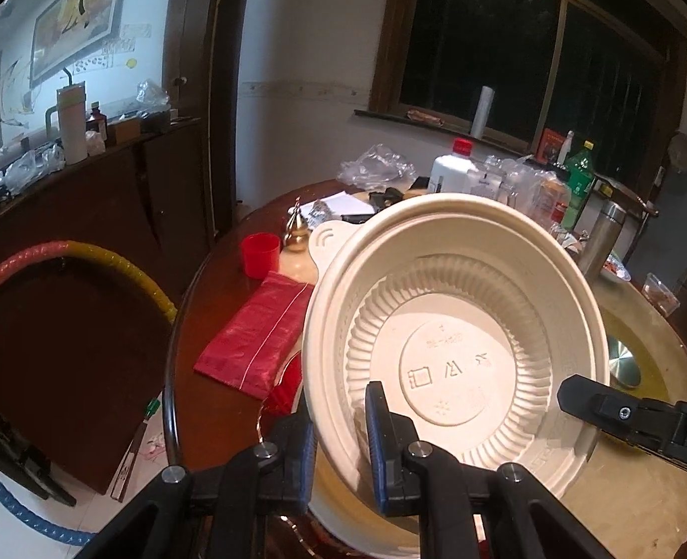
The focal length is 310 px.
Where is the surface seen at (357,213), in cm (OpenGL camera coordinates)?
(2.7, 12.9, -58.9)

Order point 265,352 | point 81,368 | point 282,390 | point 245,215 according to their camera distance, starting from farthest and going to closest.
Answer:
point 245,215 > point 81,368 > point 265,352 > point 282,390

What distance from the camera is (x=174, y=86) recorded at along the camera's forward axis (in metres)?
1.018

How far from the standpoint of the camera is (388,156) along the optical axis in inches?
27.58

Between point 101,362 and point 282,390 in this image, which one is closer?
point 282,390

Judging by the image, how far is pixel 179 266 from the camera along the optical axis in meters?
1.239

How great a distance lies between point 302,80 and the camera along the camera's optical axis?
138.5 centimetres

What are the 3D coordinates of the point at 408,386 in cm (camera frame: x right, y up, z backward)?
(3.0, -4.9, -13.4)

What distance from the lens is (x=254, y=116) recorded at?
1537 mm

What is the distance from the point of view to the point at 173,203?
1126 mm

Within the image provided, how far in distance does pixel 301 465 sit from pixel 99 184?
40.68 inches

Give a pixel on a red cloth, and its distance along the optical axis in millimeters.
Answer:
[255, 337], 303 millimeters

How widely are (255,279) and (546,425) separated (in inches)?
14.55

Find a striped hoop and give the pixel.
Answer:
(46,252)

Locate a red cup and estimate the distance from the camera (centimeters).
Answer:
[259,255], 39.0 centimeters

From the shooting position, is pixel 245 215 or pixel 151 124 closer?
pixel 151 124

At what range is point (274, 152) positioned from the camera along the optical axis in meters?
1.643

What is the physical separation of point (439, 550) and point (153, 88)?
4.283ft

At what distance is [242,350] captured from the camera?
11.30 inches

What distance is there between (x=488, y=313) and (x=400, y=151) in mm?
1543

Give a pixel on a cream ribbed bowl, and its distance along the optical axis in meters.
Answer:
(455,333), 0.149 meters
